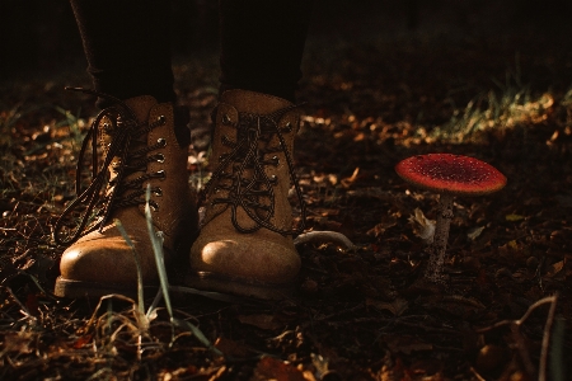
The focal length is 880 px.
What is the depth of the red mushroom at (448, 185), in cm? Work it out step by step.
Edge pixels: (436, 153), (436, 282)
Physical size ~ 11.8 cm
Apparent size = 282 - 153 = 129 px
Distance = focal length * physical size / apparent size = 880 * 11.8 / 129 = 80.5 cm
